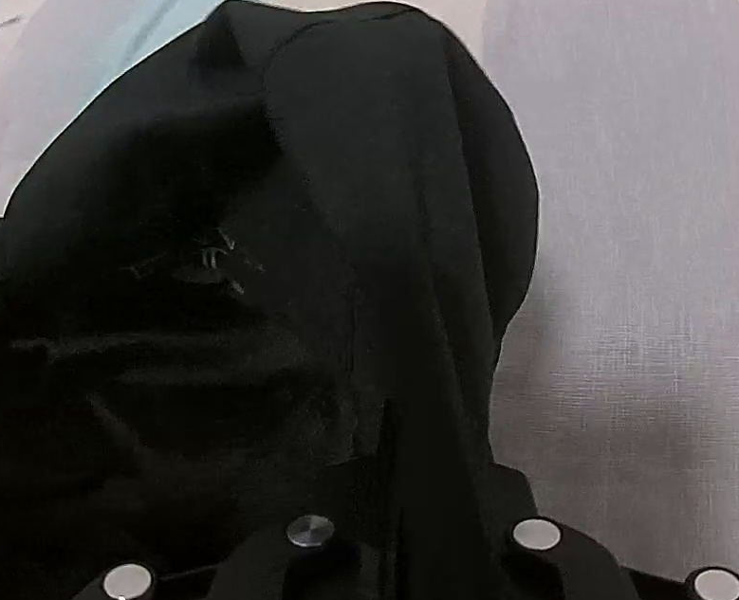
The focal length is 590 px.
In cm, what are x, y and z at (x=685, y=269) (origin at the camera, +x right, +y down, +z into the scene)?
(12.2, -1.1, 20.4)

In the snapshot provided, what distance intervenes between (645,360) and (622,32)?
177mm

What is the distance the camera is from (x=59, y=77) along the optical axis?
397mm

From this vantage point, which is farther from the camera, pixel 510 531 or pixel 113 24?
pixel 113 24

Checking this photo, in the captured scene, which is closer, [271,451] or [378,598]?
[378,598]

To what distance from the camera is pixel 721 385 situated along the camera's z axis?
18.1 cm

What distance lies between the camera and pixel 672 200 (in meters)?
0.217

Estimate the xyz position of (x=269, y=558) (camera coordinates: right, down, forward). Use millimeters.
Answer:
(-14, 34, 72)

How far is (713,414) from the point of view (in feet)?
0.581

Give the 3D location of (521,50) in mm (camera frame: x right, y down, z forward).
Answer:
(76, -128, 275)

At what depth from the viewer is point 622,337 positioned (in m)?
0.200

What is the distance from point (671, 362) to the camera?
190 millimetres

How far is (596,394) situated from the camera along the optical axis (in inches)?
7.66

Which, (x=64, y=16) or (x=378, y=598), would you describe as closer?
(x=378, y=598)

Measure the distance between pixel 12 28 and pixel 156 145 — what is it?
514 millimetres

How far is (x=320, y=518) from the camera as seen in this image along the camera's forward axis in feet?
0.261

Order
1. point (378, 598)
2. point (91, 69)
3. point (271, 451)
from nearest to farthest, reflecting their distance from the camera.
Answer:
point (378, 598), point (271, 451), point (91, 69)

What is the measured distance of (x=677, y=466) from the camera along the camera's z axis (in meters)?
0.174

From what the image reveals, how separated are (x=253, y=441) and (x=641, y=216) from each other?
0.172 meters

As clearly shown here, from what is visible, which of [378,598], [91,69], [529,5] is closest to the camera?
[378,598]

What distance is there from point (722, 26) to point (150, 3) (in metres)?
0.410

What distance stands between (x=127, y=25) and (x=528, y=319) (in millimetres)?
386

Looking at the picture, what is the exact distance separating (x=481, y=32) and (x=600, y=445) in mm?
220
